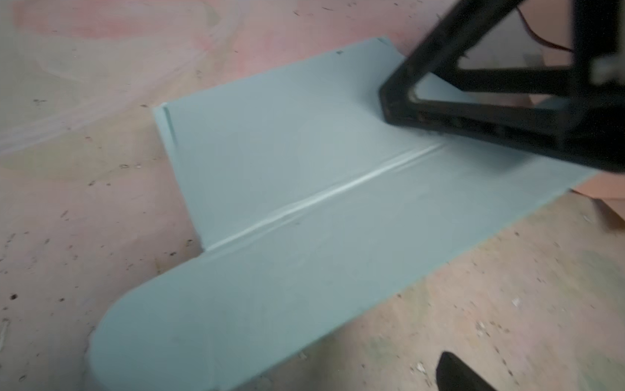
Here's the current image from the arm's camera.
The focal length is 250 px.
> distance the point at (523, 389) and the point at (156, 255)
(Unit: inches) Leave out the unit.
9.1
> Need the closer of the point at (233, 4) and the point at (112, 134) to the camera.
point at (112, 134)
> Say the depth of the point at (523, 389). (Unit: inches) Leave out the unit.
5.4
> Where along the depth axis is the point at (156, 255), counting from the camera in inches? Leave out the unit.
5.9
> How far is the point at (549, 216) from me, looking through this camera in inches? Leave out the unit.
7.3
> How far does the point at (390, 160) lie from the point of view of this shot in inches? Leave out the unit.
4.4
> depth of the point at (387, 145)
(Unit: inches) Leave out the unit.
4.6
